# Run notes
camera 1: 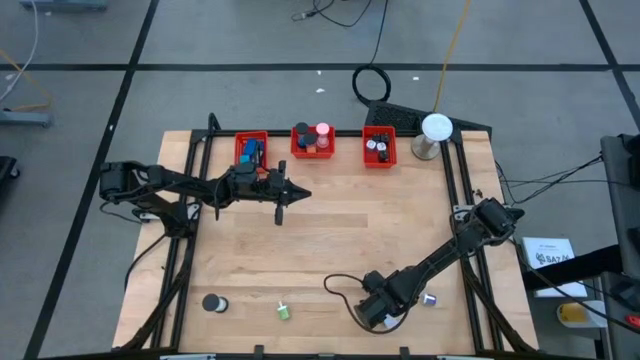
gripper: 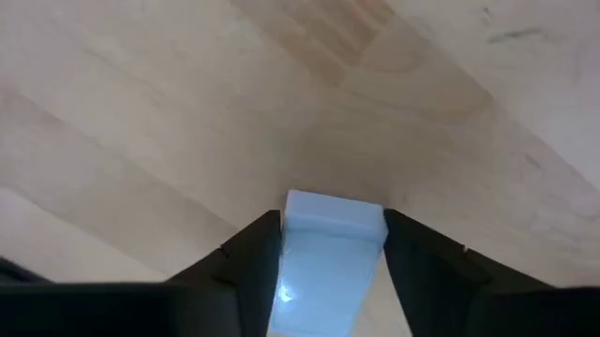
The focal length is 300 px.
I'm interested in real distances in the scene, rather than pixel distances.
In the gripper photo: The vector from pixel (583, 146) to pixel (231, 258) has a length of 4 inches.
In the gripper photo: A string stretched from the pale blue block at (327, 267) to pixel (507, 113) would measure 3 inches.
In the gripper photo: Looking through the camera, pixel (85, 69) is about 4 inches away.
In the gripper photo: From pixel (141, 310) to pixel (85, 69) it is 4 inches.
